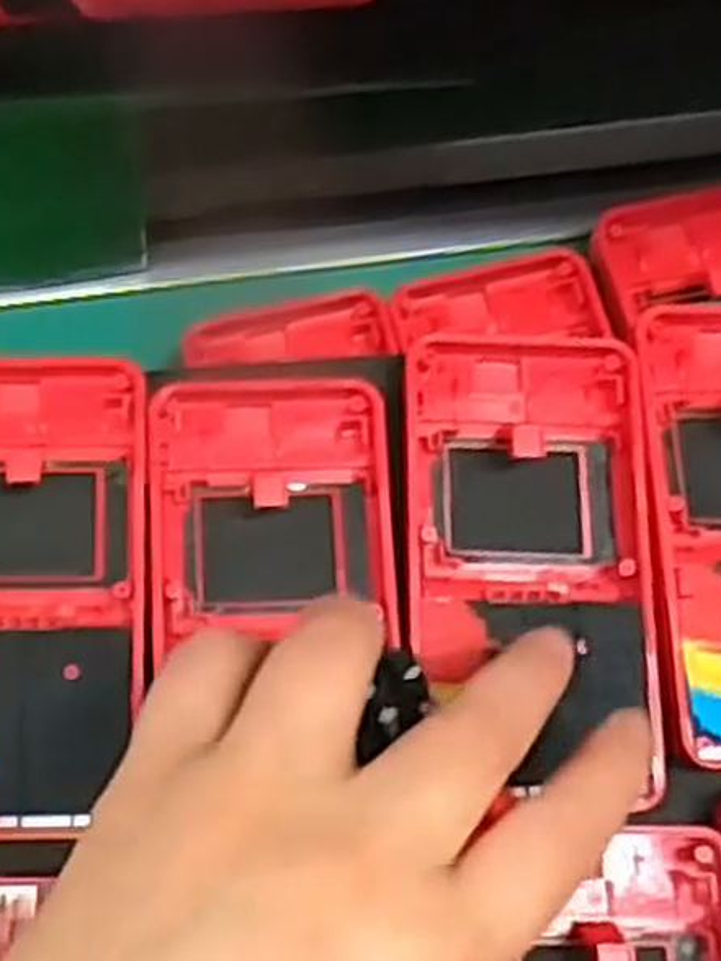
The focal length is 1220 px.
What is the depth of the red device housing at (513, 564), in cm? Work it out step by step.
Edges: (507, 336), (539, 787)
Actual span ≈ 11.8 cm
Apparent span = √((539 − 507)² + (787 − 336)²) = 452 px
Distance from the camera = focal length × actual span / apparent span = 1220 × 11.8 / 452 = 31.8 cm
